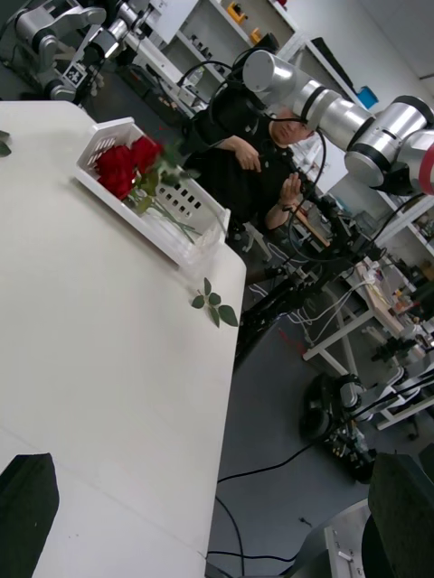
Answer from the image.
**Question:** Is point x=327, y=265 nearer to the camera than point x=212, y=85, or the other way round?
**Answer:** point x=327, y=265

**Question:** What distance is there between point x=217, y=568 and point x=214, y=46? No need to be exact.
**Answer:** 6.0 m

**Question:** ok so point x=296, y=15 and point x=32, y=19, which one is further away from the camera in this shot
**Answer:** point x=296, y=15

**Question:** Can you tell if point x=17, y=389 is more than 0.28 m away from the camera?
**Answer:** yes

**Question:** How far is point x=17, y=389 to point x=32, y=19? No need to be exact.
**Answer:** 2.0 m

**Question:** Camera distance of point x=214, y=46? No need to be exact.
**Answer:** 5.1 m

